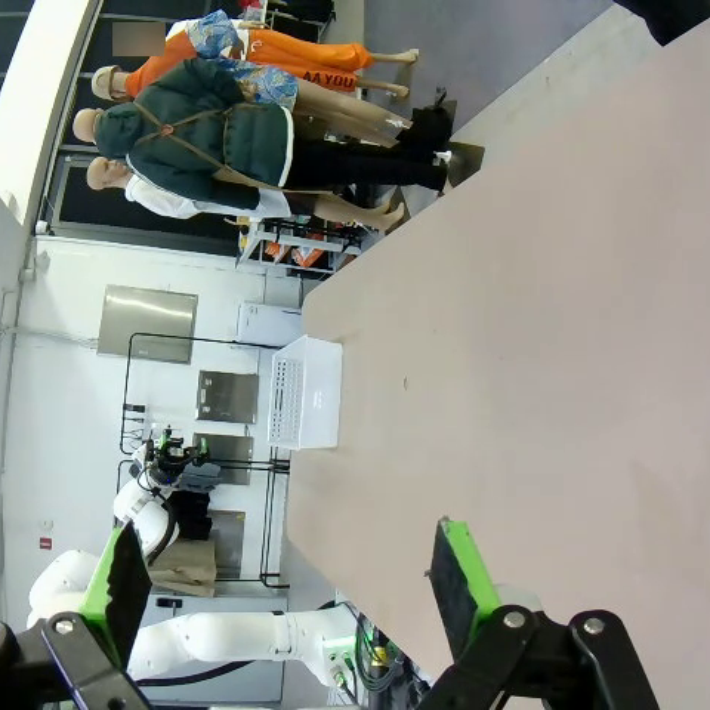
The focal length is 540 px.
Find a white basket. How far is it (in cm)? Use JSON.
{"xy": [306, 391], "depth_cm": 97.0}
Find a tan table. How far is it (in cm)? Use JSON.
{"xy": [546, 296], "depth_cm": 44.8}
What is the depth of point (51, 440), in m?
3.970
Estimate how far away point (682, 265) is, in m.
0.295
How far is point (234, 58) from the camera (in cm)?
212.3
